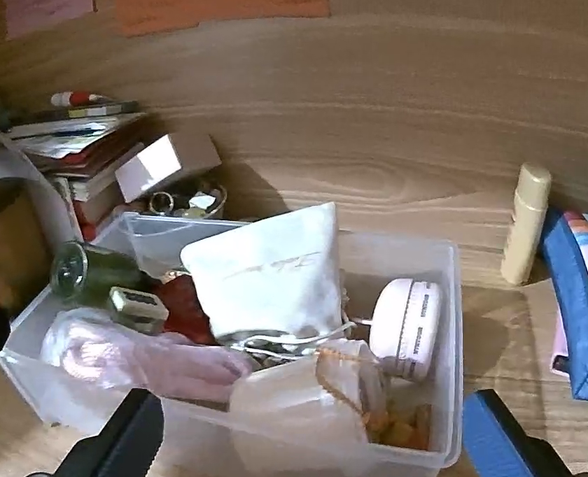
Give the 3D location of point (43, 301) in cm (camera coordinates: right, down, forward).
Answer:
(-16.4, 3.7, 24.5)

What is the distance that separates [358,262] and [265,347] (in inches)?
3.52

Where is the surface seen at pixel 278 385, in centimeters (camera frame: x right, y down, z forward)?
(-0.7, 6.8, 19.3)

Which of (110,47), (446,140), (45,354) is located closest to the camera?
(45,354)

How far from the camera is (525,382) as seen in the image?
252mm

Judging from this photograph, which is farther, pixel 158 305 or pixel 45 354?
pixel 158 305

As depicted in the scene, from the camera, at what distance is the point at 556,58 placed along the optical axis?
0.911 feet

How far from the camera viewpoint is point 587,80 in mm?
276

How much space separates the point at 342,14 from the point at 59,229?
0.320m

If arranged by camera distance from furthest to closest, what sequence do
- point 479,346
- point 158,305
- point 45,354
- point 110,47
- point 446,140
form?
1. point 110,47
2. point 446,140
3. point 479,346
4. point 158,305
5. point 45,354

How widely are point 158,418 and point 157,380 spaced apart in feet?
0.279

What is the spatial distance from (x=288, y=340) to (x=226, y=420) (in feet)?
0.256

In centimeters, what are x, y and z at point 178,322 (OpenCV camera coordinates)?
(-7.7, 5.4, 27.7)

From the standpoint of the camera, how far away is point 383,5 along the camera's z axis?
30.4 centimetres

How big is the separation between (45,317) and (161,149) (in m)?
0.172

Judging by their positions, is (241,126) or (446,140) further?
(241,126)

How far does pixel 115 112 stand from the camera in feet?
1.259

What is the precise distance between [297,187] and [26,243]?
26.1cm

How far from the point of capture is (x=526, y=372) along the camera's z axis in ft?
0.853

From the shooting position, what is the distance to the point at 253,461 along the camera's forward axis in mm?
187

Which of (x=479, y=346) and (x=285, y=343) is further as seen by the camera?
(x=479, y=346)

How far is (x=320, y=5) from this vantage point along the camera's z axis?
1.044ft

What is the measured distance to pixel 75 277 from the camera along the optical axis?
242mm
